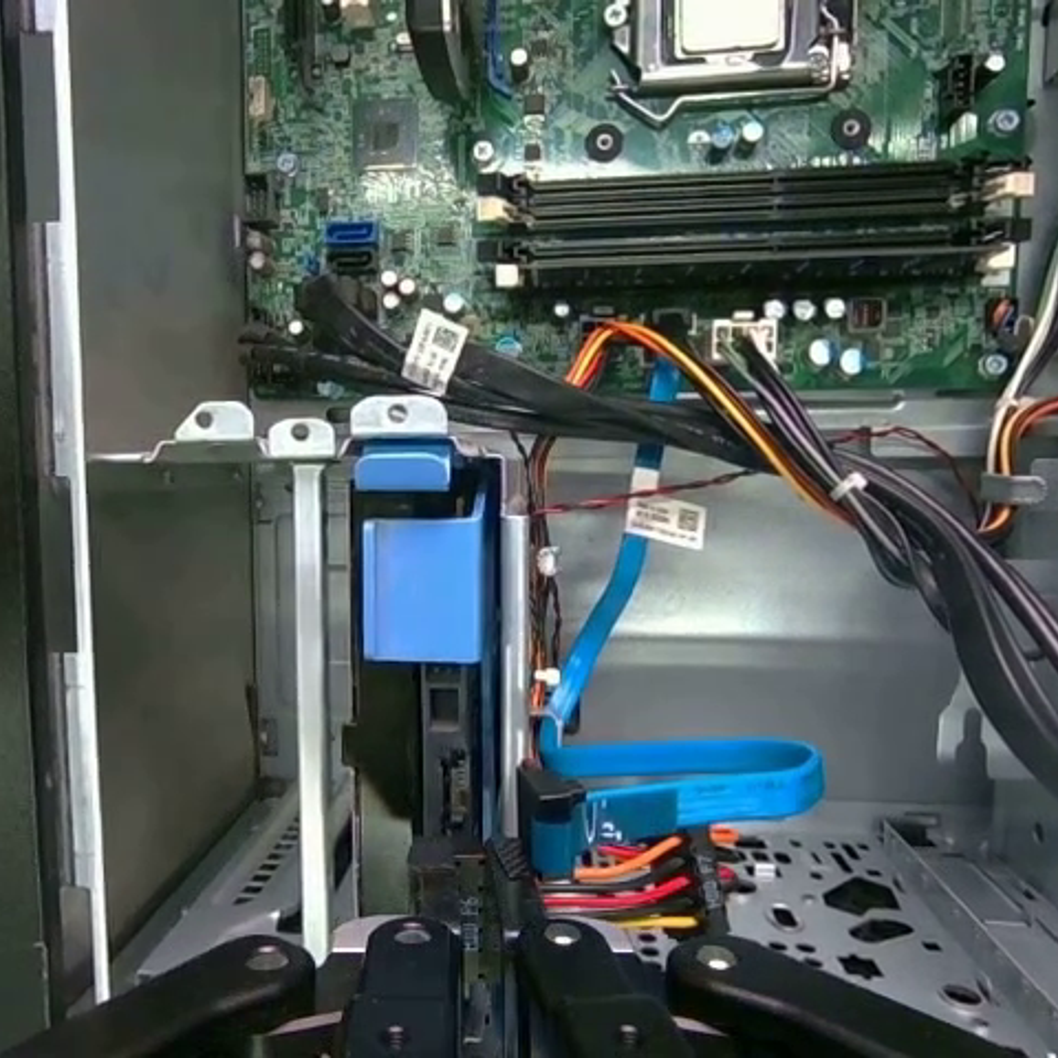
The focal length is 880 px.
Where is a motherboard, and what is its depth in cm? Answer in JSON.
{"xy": [796, 175], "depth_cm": 26.7}
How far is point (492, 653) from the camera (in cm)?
17.0
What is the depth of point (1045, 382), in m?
0.27
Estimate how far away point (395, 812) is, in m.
0.17
